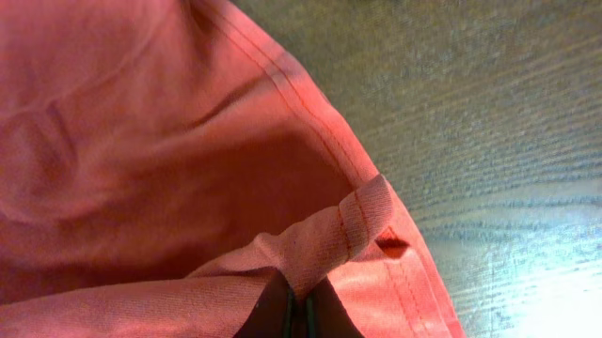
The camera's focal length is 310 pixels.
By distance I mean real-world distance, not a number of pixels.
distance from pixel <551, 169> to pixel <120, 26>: 9.2 in
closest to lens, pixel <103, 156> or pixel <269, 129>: pixel <269, 129>
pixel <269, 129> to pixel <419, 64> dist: 3.1 in
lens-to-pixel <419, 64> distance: 5.7 in
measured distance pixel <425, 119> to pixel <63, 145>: 8.4 in
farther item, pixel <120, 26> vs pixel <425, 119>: pixel <120, 26>
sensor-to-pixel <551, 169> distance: 5.2 in
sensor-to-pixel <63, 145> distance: 7.5 in
